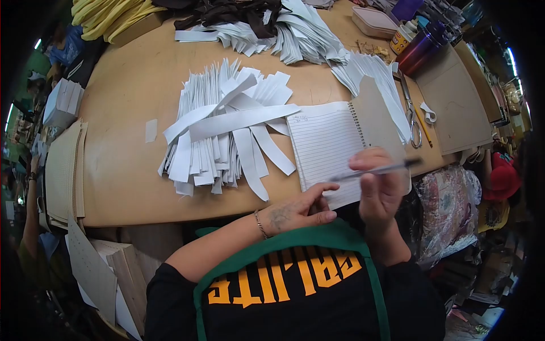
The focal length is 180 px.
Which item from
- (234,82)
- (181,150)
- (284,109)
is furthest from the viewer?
(284,109)

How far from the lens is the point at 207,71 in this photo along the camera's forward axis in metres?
0.294

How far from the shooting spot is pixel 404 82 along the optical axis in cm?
34.4

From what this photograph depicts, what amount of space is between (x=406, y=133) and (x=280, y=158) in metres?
0.285

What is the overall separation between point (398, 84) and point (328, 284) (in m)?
0.519

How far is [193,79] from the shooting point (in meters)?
0.288

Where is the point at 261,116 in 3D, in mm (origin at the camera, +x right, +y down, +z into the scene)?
(-16, -101, 298)

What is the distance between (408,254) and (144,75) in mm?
742

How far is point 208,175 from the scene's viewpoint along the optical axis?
257 mm

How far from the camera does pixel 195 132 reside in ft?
0.793

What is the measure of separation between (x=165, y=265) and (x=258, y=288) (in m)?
0.162

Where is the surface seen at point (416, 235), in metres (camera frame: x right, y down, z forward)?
(0.496, 0.209, 0.409)

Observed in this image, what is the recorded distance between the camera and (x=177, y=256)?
0.735 ft

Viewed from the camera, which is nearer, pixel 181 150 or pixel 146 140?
pixel 181 150

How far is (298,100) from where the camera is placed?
33.1 cm

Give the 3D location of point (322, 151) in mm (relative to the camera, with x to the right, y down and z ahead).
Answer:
(94, -42, 309)

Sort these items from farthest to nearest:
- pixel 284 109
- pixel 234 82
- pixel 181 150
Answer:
pixel 284 109
pixel 234 82
pixel 181 150

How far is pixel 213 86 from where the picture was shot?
0.939 ft

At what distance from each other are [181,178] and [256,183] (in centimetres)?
12.5

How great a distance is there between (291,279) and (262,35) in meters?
0.454

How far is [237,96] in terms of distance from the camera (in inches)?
11.38
